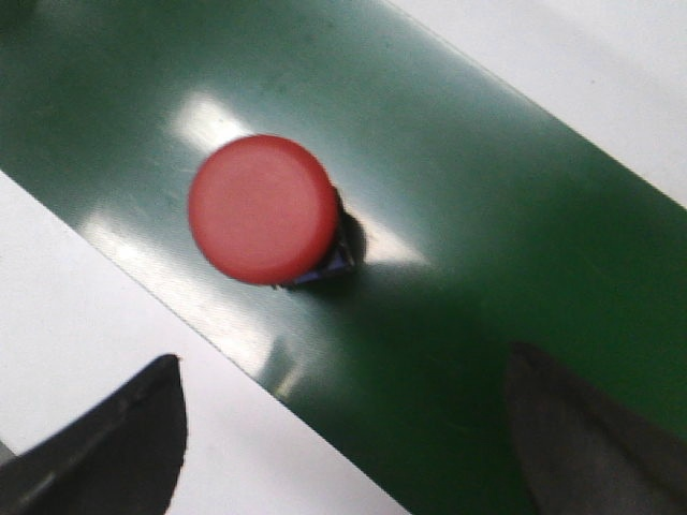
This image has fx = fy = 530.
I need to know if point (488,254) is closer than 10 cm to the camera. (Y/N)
N

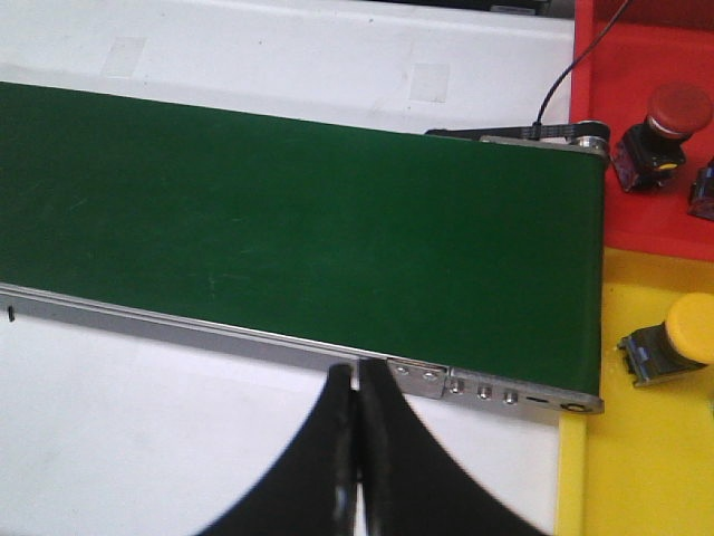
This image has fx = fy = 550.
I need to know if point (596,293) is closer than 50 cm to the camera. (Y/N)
Y

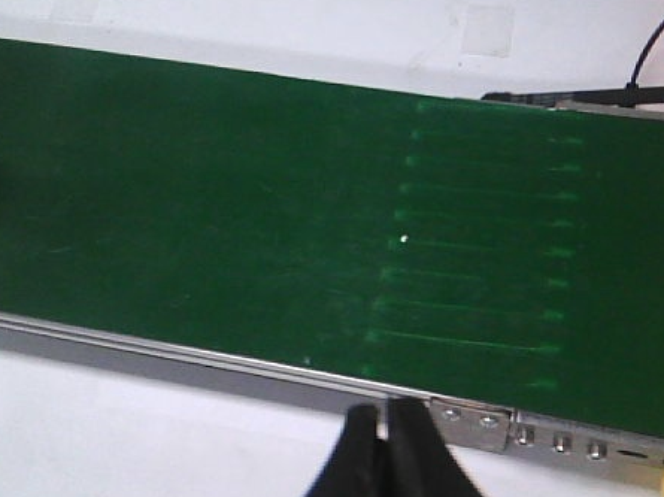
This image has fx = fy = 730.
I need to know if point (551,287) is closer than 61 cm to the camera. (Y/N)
Y

